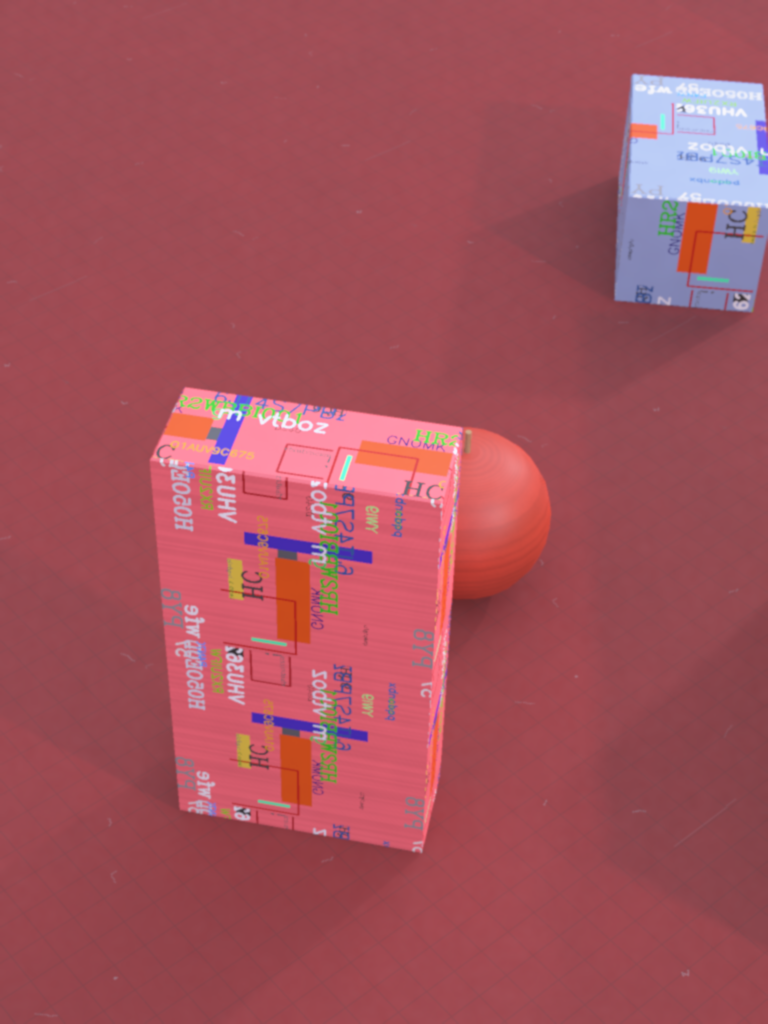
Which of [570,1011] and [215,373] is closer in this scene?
[570,1011]

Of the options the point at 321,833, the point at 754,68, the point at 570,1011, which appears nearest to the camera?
the point at 570,1011

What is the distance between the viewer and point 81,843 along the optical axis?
64.1 cm

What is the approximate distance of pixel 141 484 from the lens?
31.06 inches

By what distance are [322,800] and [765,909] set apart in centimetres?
16.1

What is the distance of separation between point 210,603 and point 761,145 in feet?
1.51

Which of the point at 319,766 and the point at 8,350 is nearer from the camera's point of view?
the point at 319,766

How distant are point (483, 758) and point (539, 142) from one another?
0.46 m

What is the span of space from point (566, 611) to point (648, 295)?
22.9cm

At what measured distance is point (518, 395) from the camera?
843mm

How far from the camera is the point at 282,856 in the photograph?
2.097ft

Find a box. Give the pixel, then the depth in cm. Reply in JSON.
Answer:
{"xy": [306, 612], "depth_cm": 57.1}

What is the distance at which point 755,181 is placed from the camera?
2.863 feet

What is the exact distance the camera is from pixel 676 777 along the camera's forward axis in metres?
0.67

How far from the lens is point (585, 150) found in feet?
3.33

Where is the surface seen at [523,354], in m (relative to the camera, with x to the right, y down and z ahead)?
(0.068, -0.077, 0.867)

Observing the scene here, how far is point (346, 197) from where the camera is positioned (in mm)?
970

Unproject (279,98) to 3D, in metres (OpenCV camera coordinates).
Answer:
(-0.062, -0.245, 1.050)
